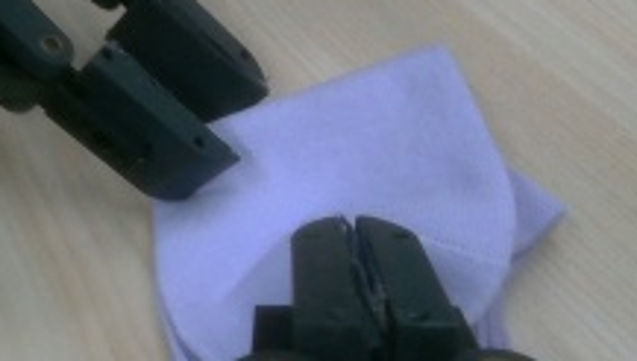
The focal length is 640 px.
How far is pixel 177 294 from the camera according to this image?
143 mm

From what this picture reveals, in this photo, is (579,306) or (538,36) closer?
(579,306)

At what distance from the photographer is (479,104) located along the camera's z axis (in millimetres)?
183

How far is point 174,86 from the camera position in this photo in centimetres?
17.3

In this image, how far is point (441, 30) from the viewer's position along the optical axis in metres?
0.199

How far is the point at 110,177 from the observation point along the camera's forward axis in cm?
17.6

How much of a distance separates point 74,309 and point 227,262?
1.76 inches

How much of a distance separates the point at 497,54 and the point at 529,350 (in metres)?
0.090

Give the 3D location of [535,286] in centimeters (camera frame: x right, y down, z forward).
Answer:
(5.2, 2.5, 15.3)

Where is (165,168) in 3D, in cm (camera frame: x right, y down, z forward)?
(-3.6, -0.3, 14.9)

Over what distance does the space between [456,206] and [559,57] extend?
0.080 metres

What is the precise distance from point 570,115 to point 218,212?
0.327ft

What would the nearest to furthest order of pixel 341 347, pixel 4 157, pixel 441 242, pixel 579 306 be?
pixel 341 347 < pixel 441 242 < pixel 579 306 < pixel 4 157

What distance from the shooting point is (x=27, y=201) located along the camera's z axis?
17.4 centimetres

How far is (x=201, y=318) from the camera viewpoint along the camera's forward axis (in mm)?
135

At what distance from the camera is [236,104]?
0.573 feet

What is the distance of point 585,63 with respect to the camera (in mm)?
189

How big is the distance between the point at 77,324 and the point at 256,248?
51 mm

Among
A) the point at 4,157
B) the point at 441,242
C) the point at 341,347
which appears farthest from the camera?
the point at 4,157

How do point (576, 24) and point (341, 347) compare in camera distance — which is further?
point (576, 24)

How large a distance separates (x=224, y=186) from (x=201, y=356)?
4.8cm

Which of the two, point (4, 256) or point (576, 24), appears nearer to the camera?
point (4, 256)

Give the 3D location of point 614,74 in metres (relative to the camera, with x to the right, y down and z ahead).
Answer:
(0.083, -0.029, 0.186)
